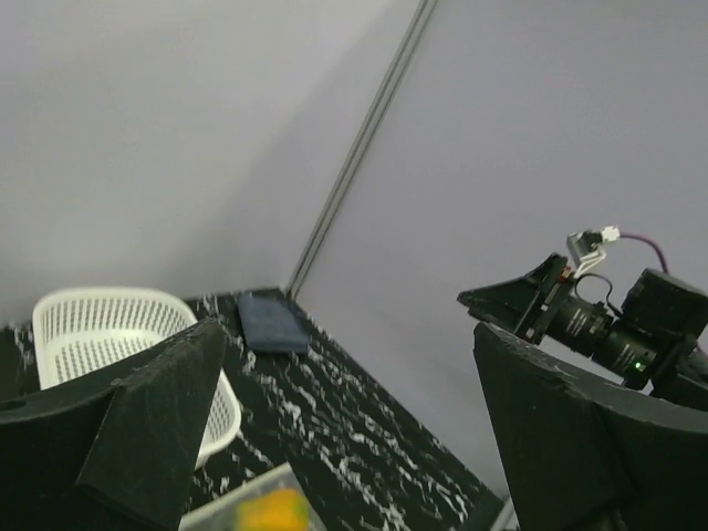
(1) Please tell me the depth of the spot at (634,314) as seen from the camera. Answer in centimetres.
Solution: approximately 45.5 centimetres
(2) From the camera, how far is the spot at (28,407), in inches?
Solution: approximately 2.7 inches
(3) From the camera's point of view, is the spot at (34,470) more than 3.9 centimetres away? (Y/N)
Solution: Y
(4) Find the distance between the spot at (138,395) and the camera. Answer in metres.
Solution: approximately 0.091 metres
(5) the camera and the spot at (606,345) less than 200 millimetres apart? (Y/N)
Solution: N
